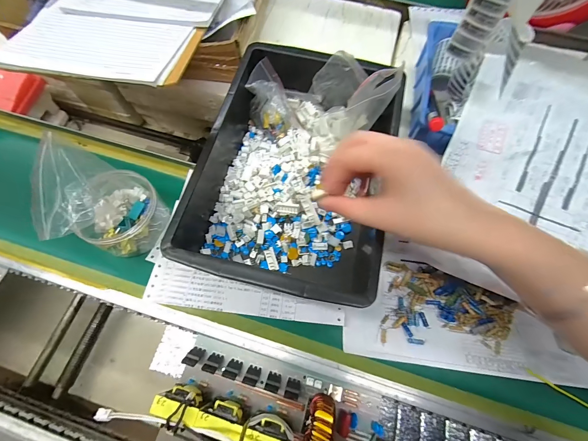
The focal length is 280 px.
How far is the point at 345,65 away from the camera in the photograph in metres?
0.335

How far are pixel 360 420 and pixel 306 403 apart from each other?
0.203 ft

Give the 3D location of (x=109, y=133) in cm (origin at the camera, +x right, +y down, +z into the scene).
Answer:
(-40.0, -18.9, 61.1)

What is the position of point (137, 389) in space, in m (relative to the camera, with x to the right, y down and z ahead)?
(-0.235, 0.253, 0.421)

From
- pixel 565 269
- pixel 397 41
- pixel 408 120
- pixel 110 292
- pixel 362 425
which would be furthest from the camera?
pixel 397 41

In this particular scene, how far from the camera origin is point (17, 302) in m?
0.455

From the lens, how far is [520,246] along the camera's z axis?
0.174 m

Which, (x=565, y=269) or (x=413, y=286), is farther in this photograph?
(x=413, y=286)

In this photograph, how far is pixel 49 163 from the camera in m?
0.282

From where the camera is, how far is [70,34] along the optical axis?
354 mm

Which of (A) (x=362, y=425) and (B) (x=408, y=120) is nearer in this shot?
(A) (x=362, y=425)

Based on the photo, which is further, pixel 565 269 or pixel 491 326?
pixel 491 326

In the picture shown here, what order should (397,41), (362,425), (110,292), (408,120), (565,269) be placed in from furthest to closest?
1. (397,41)
2. (408,120)
3. (110,292)
4. (362,425)
5. (565,269)

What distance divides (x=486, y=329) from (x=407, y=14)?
0.518m

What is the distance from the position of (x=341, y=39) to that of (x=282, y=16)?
114 mm

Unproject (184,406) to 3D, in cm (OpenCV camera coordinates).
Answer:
(-10.3, 17.4, 26.3)

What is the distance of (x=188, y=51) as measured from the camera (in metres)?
0.354

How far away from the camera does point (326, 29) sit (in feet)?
1.606

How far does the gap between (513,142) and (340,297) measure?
0.928 feet

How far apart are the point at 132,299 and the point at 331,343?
0.808 feet

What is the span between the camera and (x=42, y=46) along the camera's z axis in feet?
1.116

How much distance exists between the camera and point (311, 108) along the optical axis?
0.384 metres

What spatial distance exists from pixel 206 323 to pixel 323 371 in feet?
0.484
